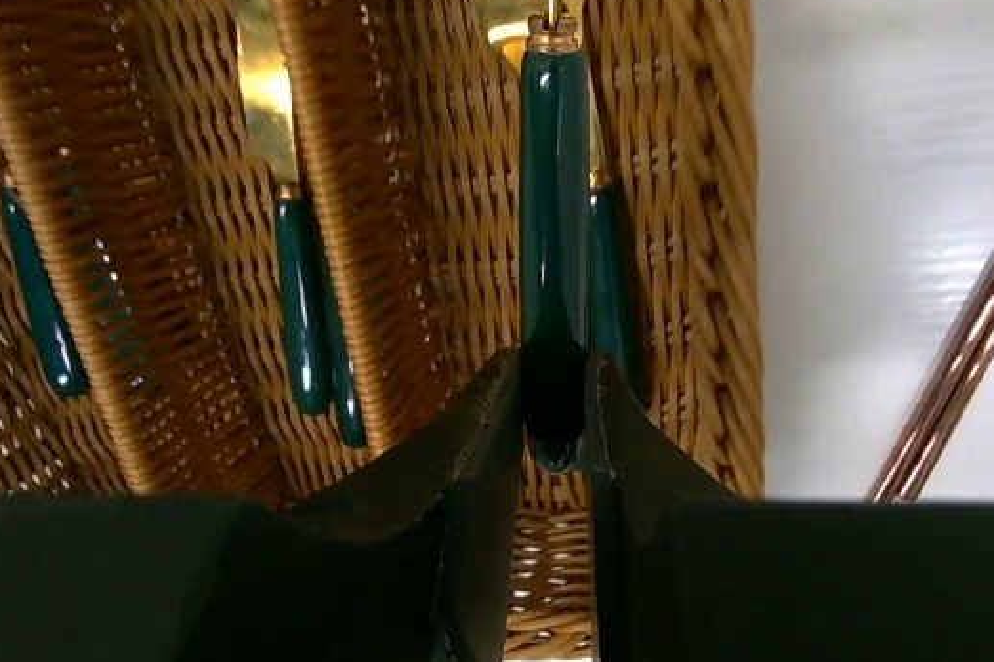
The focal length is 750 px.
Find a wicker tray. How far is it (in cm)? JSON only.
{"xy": [98, 90], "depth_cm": 22.1}
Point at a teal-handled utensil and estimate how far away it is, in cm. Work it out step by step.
Position in the image: (63, 371)
Endpoints: (0, 198), (73, 396)
Apparent size = √((73 − 0)² + (396 − 198)²) = 211 px
Actual size ≈ 7.7 cm
Distance from the camera = focal length × actual size ÷ apparent size = 750 × 7.7 ÷ 211 = 27.4 cm
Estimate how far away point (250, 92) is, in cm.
22.8
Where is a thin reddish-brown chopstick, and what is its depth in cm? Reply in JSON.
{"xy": [989, 313], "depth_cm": 23.3}
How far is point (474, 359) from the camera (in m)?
0.256
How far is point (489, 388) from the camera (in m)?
0.117
